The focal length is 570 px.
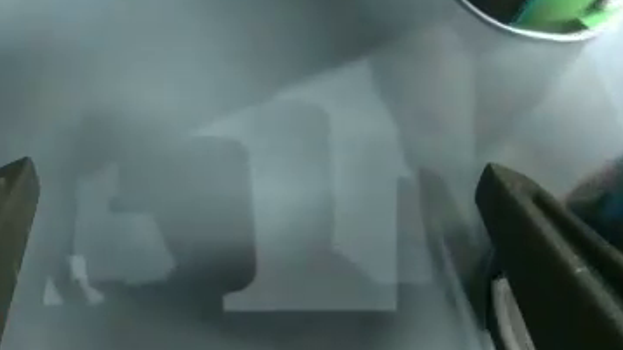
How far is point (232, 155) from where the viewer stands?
17.1 cm

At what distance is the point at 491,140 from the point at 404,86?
32 mm

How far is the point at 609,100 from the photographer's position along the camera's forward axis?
20.3 cm

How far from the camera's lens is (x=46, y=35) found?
0.179m

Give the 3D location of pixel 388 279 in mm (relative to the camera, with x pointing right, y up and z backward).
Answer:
(21, -29, -162)

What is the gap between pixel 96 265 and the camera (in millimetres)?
149

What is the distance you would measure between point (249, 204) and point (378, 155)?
43mm

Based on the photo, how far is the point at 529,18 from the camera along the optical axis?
20.1cm

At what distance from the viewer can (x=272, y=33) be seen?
194mm

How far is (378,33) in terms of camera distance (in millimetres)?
200

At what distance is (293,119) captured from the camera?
0.592 feet

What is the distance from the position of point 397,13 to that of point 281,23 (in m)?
0.041

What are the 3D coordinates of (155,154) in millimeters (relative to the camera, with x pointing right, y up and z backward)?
(-47, 6, -167)

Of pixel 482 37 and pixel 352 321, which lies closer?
pixel 352 321

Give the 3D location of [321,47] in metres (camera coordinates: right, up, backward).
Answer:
(0.002, 0.042, -0.194)

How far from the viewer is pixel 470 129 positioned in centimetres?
18.9

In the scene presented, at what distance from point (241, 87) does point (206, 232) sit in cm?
5.0

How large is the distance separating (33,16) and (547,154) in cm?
17.1

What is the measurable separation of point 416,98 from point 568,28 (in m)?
0.058

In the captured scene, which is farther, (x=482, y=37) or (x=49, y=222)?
(x=482, y=37)
